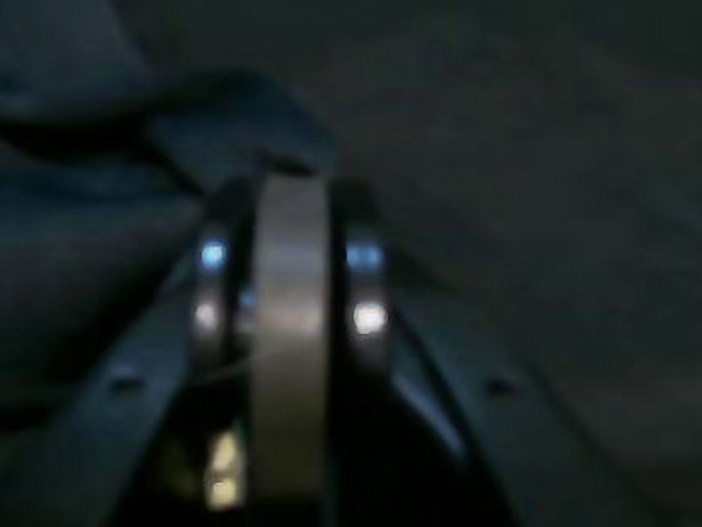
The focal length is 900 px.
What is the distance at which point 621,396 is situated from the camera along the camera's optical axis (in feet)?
0.663

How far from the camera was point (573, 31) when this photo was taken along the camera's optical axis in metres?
0.214

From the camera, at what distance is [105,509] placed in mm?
66

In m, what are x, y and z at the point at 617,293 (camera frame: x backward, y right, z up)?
(-0.207, 0.060, -0.007)

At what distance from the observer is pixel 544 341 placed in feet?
0.667

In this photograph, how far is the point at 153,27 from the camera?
0.655 feet

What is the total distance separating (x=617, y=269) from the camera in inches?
8.18

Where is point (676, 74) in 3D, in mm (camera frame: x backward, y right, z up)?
(-216, 76, 44)

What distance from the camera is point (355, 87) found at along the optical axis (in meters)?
0.203

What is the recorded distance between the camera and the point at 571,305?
0.206 m

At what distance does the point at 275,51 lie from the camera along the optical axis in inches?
7.97
